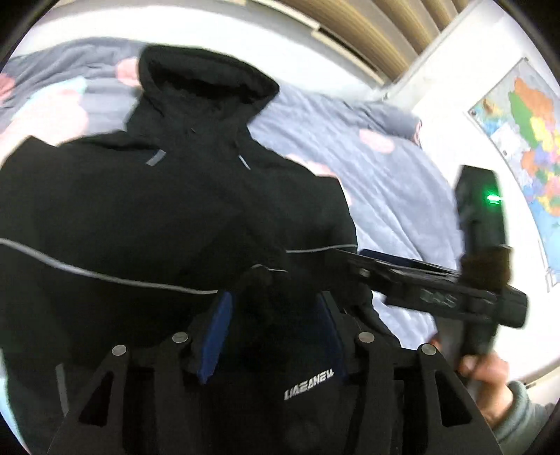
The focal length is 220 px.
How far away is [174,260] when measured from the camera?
0.640ft

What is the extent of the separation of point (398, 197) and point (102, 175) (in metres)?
0.644

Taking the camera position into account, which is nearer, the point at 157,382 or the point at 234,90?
the point at 157,382

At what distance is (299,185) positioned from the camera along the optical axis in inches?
12.96

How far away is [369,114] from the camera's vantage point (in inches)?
26.09

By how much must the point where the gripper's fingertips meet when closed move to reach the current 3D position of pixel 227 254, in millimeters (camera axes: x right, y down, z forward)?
(-51, -17, 96)

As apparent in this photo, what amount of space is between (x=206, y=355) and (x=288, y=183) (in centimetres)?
28.4

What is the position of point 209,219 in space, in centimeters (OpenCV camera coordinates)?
(-7.5, -2.0, 23.6)

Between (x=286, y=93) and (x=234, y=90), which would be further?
(x=286, y=93)

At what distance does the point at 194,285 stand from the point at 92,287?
103mm

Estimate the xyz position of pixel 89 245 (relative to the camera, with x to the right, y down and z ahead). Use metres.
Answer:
(-0.180, 0.008, 0.151)

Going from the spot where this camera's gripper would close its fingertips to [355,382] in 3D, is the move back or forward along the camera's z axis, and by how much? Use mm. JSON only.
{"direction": "back", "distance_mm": 68}

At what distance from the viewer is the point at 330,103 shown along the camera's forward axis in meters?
0.626

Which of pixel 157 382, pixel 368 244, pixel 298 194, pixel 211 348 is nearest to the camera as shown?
pixel 157 382

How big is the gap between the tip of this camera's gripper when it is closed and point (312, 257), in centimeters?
15.1

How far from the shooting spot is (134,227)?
7.38 inches

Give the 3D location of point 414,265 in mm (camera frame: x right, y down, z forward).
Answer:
(135, 26, 178)

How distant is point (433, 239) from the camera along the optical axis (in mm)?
504

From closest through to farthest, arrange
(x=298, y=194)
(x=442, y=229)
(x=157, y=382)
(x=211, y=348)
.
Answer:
(x=157, y=382), (x=211, y=348), (x=298, y=194), (x=442, y=229)

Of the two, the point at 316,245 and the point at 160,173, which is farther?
the point at 316,245

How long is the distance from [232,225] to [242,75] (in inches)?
11.46

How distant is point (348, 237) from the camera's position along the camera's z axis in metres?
0.330

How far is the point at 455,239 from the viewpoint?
0.496m

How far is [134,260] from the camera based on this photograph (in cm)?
17.4

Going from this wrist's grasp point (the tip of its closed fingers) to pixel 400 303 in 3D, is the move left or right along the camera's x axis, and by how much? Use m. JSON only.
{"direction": "right", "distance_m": 0.076}

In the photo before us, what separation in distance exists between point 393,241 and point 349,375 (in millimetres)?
489

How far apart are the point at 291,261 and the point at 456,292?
190 mm
